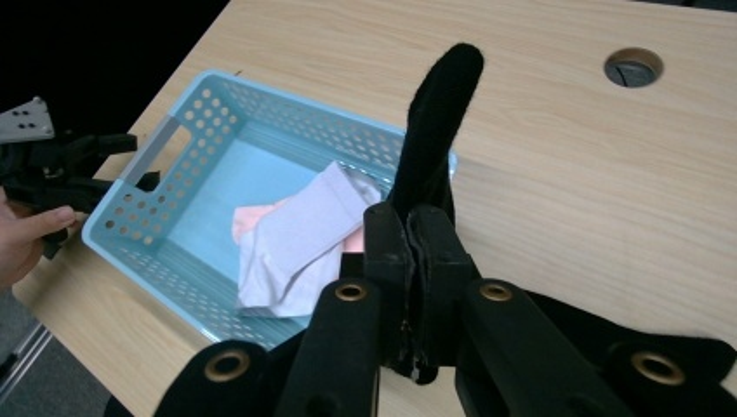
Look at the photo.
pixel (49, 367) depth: 1.20 m
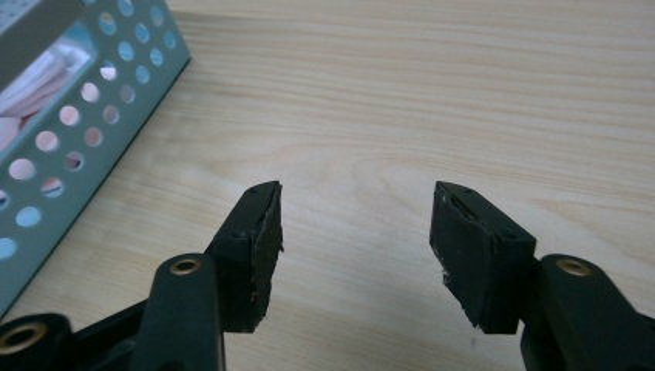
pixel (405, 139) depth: 0.17 m
